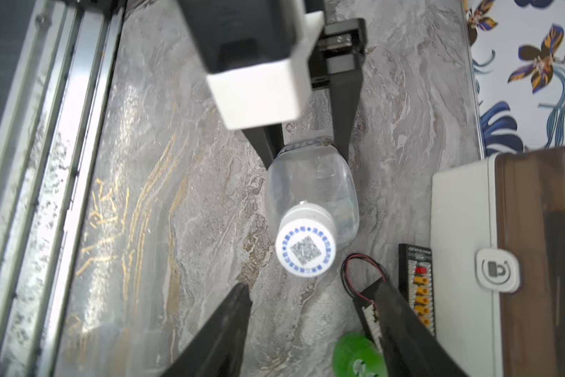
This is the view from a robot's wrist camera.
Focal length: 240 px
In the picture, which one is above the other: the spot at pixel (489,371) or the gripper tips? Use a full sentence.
In the picture, the gripper tips are above the spot at pixel (489,371).
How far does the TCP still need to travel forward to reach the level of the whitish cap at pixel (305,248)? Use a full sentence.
Along the gripper's pointing direction, the whitish cap at pixel (305,248) lies ahead of the fingertips by 0.8 inches.
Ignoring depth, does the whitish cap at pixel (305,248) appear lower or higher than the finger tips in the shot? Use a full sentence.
The whitish cap at pixel (305,248) is higher in the shot.
